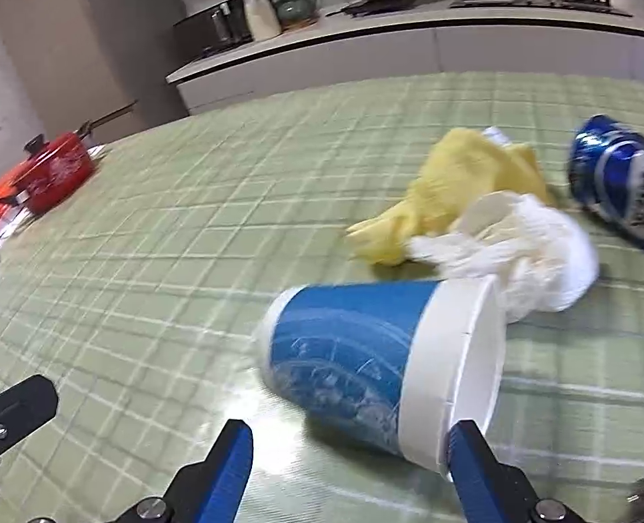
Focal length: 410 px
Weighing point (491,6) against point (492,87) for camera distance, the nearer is point (492,87).
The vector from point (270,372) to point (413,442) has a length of 0.062 m.
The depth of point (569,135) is 0.299 m.
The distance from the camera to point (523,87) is 0.399 m.
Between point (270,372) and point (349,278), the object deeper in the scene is point (349,278).
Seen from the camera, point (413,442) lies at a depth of 0.114 m.
